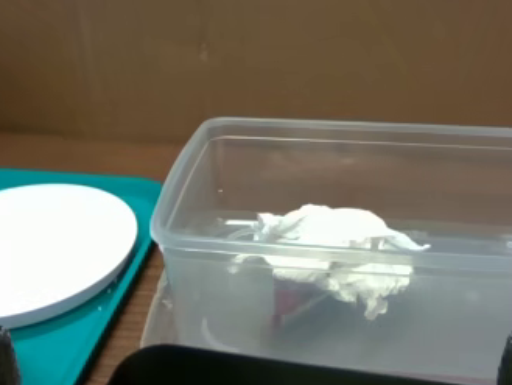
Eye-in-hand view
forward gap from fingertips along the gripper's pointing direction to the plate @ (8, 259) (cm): 26.8
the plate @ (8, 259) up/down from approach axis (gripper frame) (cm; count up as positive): -16.5
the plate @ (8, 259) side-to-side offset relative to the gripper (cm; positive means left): 20.3
